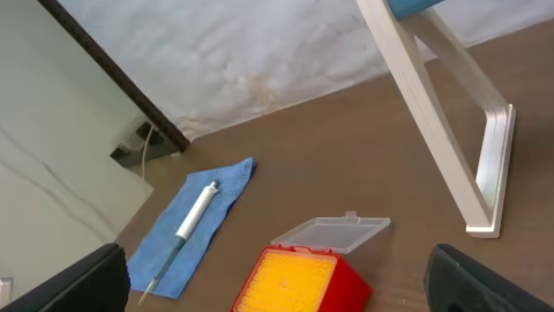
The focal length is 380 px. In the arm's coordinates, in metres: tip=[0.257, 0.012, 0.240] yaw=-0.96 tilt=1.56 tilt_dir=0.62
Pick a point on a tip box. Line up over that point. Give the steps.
Tip box: at (296, 282)
Going straight down, the gripper lands: below the picture
Error right in the picture ~ -0.137 m
Error up in the picture ~ 0.193 m
Picture right, in the arm's axes = (cos(yaw), sin(yaw)) = (cos(-0.96), sin(-0.96)) = (0.574, -0.819)
Picture up, in the arm's axes = (-sin(yaw), cos(yaw)) = (0.819, 0.574)
Move = error right * picture right + error up * picture up = -0.137 * (0.574, -0.819) + 0.193 * (0.819, 0.574) = (0.079, 0.223) m
Target = tip + move = (0.257, 0.012) + (0.079, 0.223) = (0.336, 0.235) m
Length of the move = sqrt(0.079**2 + 0.223**2) = 0.237 m
Lined up to begin with (within 0.02 m)? 0.237 >= 0.02, so no
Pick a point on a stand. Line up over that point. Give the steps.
Stand: at (434, 49)
Going straight down, the gripper lands: below the picture
Error right in the picture ~ 0.098 m
Error up in the picture ~ 0.289 m
Picture right, in the arm's axes = (cos(yaw), sin(yaw)) = (cos(-0.96), sin(-0.96)) = (0.574, -0.819)
Picture up, in the arm's axes = (-sin(yaw), cos(yaw)) = (0.819, 0.574)
Move = error right * picture right + error up * picture up = 0.098 * (0.574, -0.819) + 0.289 * (0.819, 0.574) = (0.293, 0.086) m
Target = tip + move = (0.257, 0.012) + (0.293, 0.086) = (0.550, 0.098) m
Length of the move = sqrt(0.293**2 + 0.086**2) = 0.305 m
Lined up to begin with (within 0.02 m)? 0.305 >= 0.02, so no
